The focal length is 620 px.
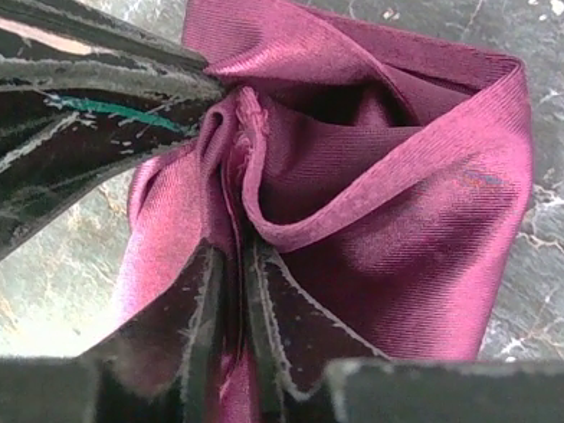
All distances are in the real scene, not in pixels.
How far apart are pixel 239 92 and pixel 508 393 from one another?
9.8 cm

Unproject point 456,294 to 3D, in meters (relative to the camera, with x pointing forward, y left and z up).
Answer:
(0.133, -0.036, -0.017)

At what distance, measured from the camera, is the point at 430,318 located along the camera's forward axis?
13.4 cm

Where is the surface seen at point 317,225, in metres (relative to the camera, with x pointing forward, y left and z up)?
(0.122, -0.007, -0.003)

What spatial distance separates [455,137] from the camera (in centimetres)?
12.4

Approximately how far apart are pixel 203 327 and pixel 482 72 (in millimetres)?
83

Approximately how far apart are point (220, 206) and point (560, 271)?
0.074 metres

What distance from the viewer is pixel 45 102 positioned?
0.091 meters

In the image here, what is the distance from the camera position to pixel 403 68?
139 mm

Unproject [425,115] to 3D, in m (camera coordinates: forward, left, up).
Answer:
(0.130, -0.029, 0.020)

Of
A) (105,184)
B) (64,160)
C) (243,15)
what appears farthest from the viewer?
(105,184)

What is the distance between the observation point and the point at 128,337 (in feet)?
0.278

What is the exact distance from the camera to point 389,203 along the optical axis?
133mm

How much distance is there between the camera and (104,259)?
17.6 centimetres

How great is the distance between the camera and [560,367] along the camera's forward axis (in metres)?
0.035

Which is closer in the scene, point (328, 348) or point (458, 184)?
point (328, 348)

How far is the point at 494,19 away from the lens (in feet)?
0.445

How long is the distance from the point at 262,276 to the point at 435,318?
1.68 inches

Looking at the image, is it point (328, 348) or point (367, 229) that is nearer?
point (328, 348)

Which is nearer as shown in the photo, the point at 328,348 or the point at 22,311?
the point at 328,348

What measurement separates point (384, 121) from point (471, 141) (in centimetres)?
1.8

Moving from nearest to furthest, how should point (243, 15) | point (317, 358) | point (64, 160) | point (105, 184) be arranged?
point (317, 358) → point (64, 160) → point (243, 15) → point (105, 184)

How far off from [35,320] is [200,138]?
0.098 meters
